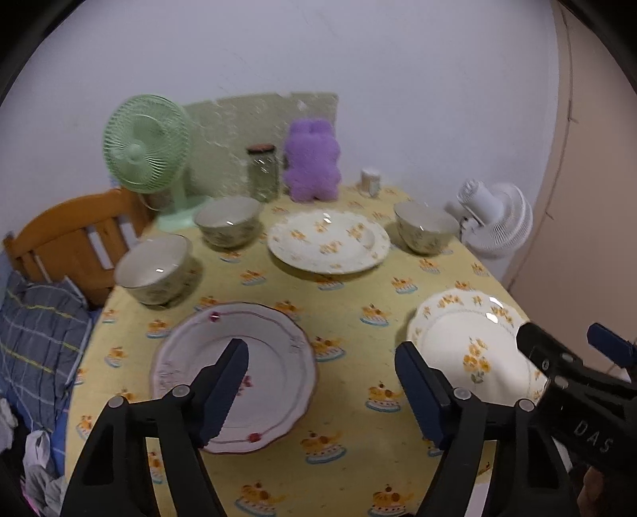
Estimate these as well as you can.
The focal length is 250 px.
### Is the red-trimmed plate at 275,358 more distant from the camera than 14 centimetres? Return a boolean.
true

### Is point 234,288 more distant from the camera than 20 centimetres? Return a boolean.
true

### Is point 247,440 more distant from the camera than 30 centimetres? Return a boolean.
false

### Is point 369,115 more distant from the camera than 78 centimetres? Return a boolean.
false

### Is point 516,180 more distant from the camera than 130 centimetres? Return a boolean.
false

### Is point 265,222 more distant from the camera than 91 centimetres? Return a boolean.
false

